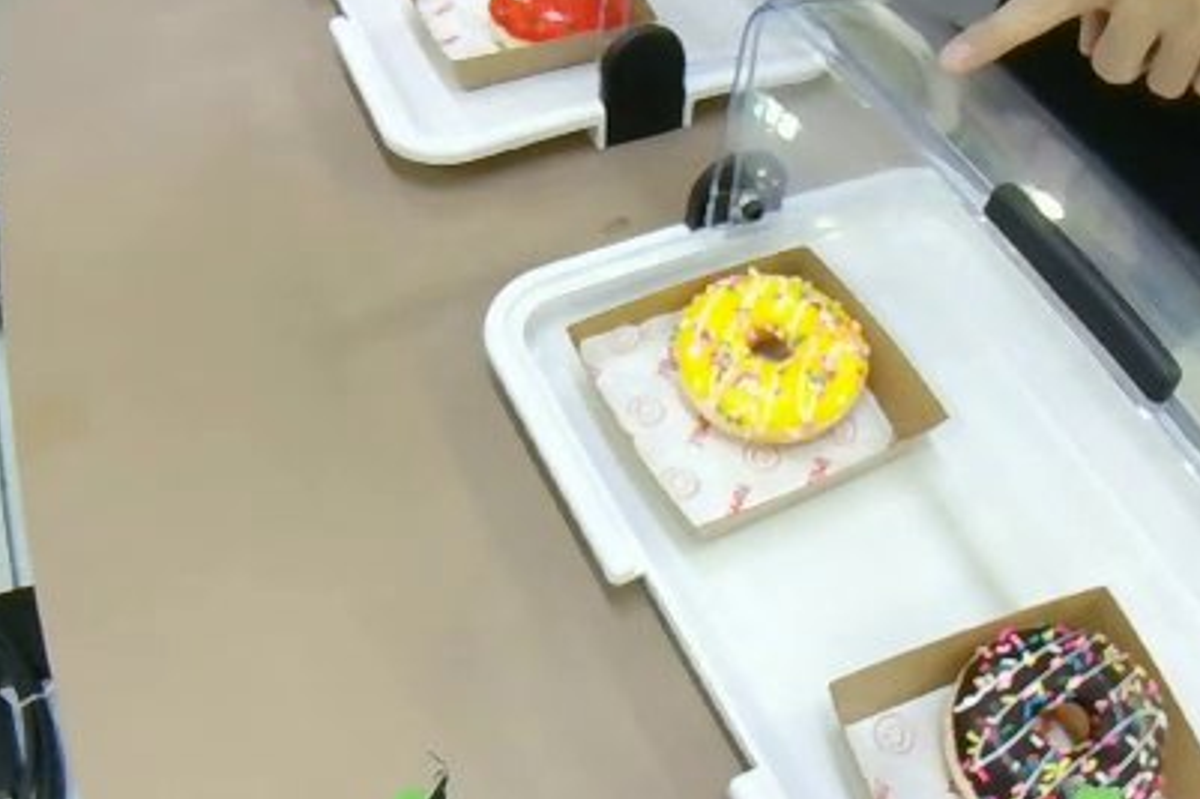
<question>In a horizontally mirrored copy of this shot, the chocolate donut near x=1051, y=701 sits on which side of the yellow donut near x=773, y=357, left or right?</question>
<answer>left</answer>
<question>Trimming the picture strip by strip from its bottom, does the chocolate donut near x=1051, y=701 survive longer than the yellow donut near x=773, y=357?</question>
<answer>no</answer>
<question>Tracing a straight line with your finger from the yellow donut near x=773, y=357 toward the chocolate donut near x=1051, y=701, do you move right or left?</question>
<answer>right</answer>
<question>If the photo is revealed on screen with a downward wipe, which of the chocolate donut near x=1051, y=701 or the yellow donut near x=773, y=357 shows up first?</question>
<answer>the yellow donut</answer>
